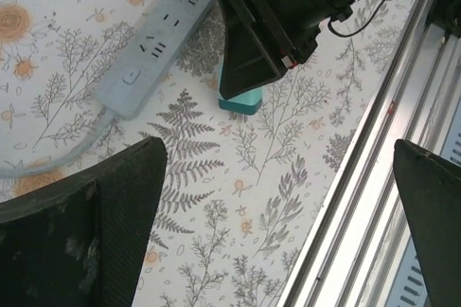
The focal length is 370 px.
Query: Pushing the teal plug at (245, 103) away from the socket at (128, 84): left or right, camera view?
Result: Right.
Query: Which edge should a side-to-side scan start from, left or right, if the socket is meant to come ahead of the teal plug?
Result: Left.
